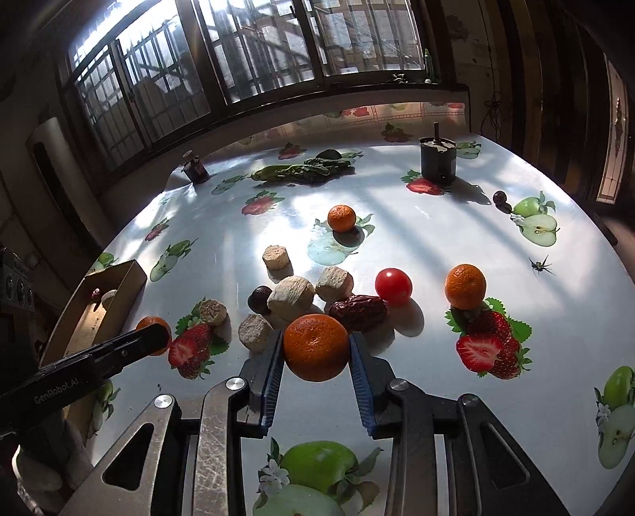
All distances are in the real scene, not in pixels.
How far are pixel (178, 383) and pixel (384, 403) from each other? Reply in plain English. They're about 19.3 cm apart.
State how much farther from the camera the cherry tomato at (393, 285) is than pixel (276, 423). Reply in plain English. 3.3 cm behind.
What's the distance to the wrinkled red date at (358, 312) from the camera position? Reply in plain English. 17.4 cm.
What is the depth value of pixel (146, 123)? Reply in plain English. Around 118.1 cm.
Give me the depth of pixel (178, 383). Reply in plain English. Pixel (178, 383) sits about 18.2 cm away.
Measure the wrinkled red date at (358, 312) to the cherry tomato at (393, 285), straight line. Reply in plain English. That's roughly 3.4 cm.
